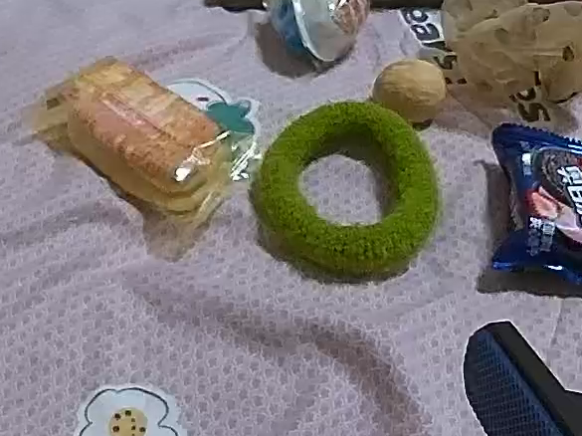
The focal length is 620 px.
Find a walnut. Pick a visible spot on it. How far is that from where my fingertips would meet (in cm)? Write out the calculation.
Where the fingertips would meet: pixel (212, 308), depth ≈ 13.1 cm
Walnut: pixel (410, 91), depth ≈ 26.8 cm
Ahead = object depth − fingertip depth = 26.8 − 13.1 = 13.7 cm
Right of the fingertips ≈ 8.9 cm
Down from the fingertips ≈ -6.0 cm
Distance = √(ahead² + right² + down²) = √(13.7² + 8.9² + (-6.0)²) = 17.4 cm
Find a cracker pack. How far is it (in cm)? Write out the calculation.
Position in the image: (139, 135)
Edges: (109, 181), (174, 91)
Span in pixels = √((174 − 109)² + (181 − 91)²) = 111 px
Physical span ≈ 4.8 cm
Distance = focal length × physical span / span in pixels = 620 × 4.8 / 111 = 26.8 cm
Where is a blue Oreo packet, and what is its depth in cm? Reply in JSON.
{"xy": [572, 210], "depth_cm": 20.0}
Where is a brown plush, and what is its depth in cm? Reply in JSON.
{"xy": [532, 44], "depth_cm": 25.0}
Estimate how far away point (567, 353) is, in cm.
17.9
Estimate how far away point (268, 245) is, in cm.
23.1
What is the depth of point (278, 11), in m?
0.309
